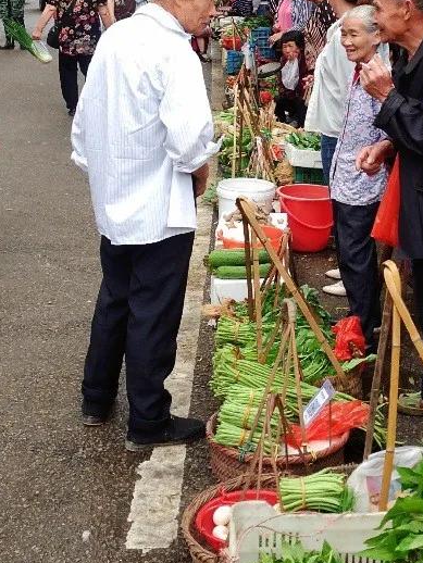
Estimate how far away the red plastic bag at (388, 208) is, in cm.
428.9
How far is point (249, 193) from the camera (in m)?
6.68
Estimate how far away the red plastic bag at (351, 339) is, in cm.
466.0
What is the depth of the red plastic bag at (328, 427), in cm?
375.0
